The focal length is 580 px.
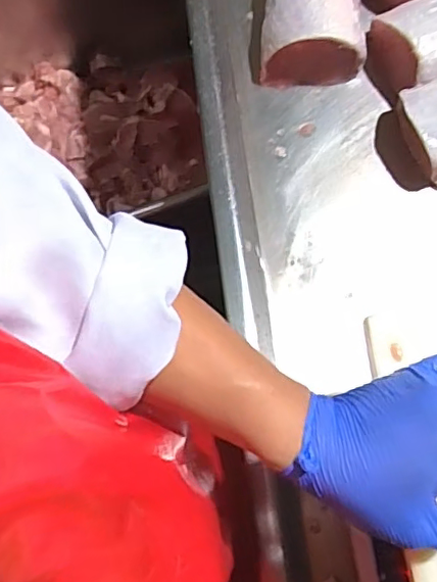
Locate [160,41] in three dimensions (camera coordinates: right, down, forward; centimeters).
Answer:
(-14.3, -62.1, 142.9)

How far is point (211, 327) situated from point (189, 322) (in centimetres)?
1.5

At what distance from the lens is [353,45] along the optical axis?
1.992ft

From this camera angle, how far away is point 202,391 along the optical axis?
0.33 m

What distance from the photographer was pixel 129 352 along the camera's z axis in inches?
12.28

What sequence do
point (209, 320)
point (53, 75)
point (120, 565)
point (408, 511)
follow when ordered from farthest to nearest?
point (53, 75), point (209, 320), point (408, 511), point (120, 565)

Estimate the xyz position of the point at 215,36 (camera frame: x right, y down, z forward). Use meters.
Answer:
(-0.003, -0.299, 0.670)

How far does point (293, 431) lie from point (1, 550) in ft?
0.53

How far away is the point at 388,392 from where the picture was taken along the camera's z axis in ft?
1.11

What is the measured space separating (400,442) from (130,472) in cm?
14.0

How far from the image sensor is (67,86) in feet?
4.65

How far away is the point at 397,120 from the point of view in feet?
2.05

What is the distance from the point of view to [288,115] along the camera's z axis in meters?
0.65

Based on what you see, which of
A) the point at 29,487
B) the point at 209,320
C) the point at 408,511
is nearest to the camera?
the point at 29,487

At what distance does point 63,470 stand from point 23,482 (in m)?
0.02

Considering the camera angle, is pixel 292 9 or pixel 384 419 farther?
pixel 292 9

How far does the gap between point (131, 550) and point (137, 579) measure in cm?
1.3

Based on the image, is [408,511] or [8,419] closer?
[8,419]

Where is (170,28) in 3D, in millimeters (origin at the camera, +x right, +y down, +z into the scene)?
(-117, -637, 1389)

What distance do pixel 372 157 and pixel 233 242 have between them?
0.600ft

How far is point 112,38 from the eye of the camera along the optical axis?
1.43 m

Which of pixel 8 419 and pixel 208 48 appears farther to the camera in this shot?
pixel 208 48

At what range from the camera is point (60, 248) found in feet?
1.02
